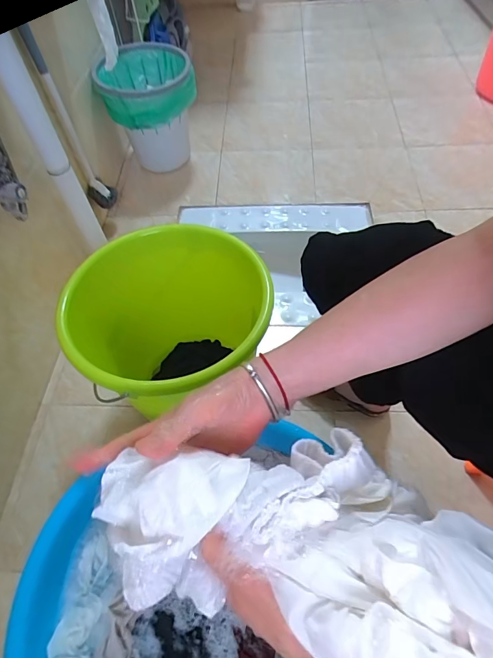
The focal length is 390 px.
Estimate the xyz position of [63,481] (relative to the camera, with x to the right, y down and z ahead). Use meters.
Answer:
(-0.350, 0.292, 0.736)

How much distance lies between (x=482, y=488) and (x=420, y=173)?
0.89 m

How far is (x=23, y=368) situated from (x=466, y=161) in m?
1.35

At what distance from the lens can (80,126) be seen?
3.418 feet

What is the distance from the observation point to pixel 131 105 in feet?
3.24

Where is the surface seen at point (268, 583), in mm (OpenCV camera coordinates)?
(14, 167, 253)

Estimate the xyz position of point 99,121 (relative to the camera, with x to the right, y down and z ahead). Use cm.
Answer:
(-41.5, -58.8, 109.0)

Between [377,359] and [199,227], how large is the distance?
1.355 ft

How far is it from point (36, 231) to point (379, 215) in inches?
34.70

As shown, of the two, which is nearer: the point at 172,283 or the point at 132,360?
the point at 172,283

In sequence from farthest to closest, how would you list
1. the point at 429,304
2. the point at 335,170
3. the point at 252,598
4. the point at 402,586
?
the point at 335,170, the point at 429,304, the point at 252,598, the point at 402,586

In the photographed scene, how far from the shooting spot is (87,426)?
785 millimetres

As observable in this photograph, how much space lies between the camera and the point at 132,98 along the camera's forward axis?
0.97 meters

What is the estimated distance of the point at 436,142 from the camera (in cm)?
123.0

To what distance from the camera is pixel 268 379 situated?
0.33 metres

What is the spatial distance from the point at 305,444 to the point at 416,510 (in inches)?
4.18

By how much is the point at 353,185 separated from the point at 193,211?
0.48 meters

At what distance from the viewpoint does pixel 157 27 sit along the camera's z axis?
4.013 feet

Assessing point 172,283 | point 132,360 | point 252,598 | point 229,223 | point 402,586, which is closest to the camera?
point 402,586

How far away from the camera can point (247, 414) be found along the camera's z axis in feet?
1.09

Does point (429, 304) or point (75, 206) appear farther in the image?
point (75, 206)

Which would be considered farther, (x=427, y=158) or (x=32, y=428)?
(x=427, y=158)

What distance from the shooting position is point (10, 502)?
0.71 meters
